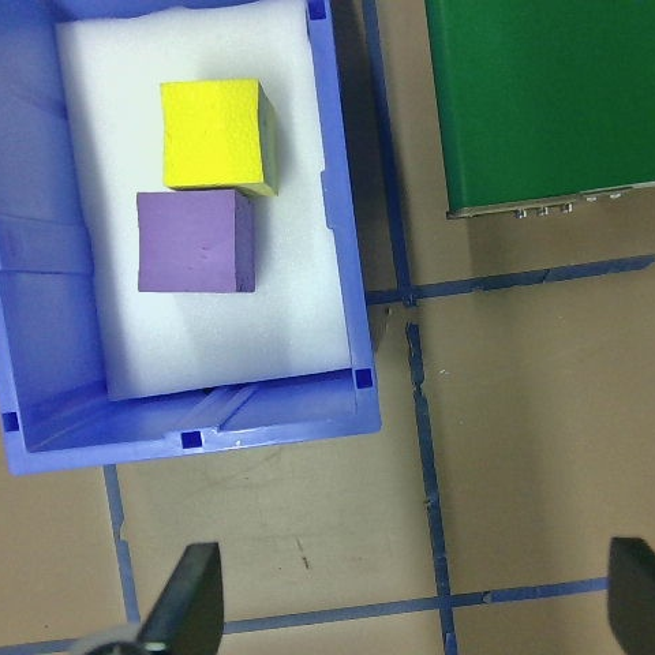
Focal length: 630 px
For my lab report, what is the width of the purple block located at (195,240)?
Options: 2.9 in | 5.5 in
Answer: 2.9 in
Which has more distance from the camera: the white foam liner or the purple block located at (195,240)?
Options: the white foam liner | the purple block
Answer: the white foam liner
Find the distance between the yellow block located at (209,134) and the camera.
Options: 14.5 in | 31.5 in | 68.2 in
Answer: 14.5 in
